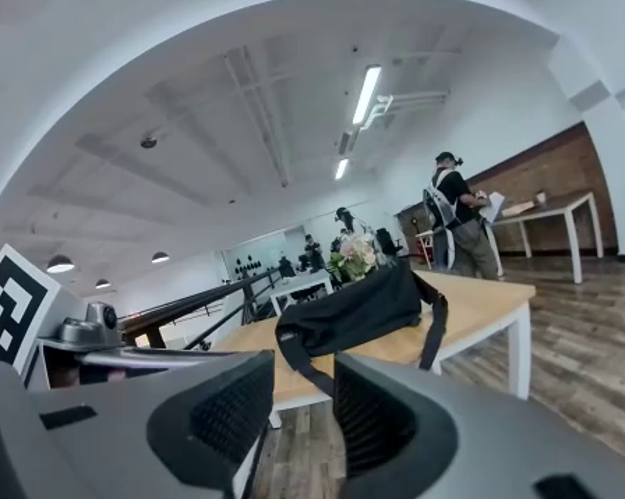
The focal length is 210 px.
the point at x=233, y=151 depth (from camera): 3.99 m
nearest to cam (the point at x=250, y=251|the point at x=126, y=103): the point at x=126, y=103
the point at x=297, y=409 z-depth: 1.31 m
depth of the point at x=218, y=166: 4.30 m
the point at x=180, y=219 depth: 5.73 m
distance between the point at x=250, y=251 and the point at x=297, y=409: 4.98 m
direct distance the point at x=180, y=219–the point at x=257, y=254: 2.68 m
